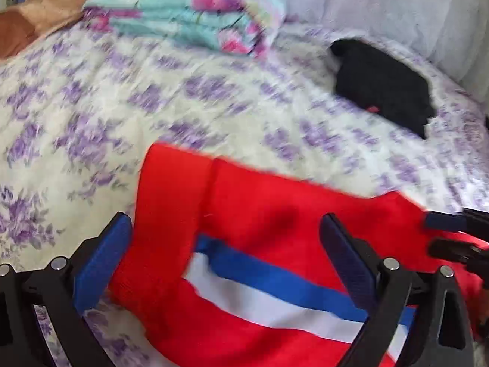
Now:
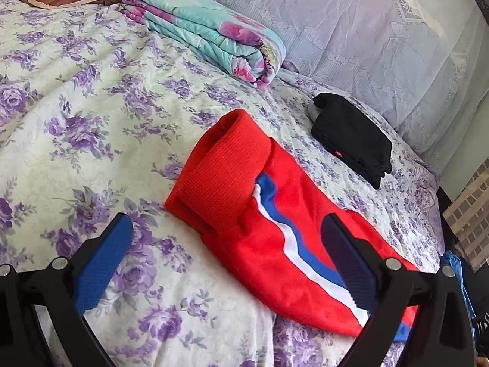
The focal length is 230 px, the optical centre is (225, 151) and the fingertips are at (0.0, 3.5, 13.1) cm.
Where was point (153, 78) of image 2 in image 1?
[113, 100]
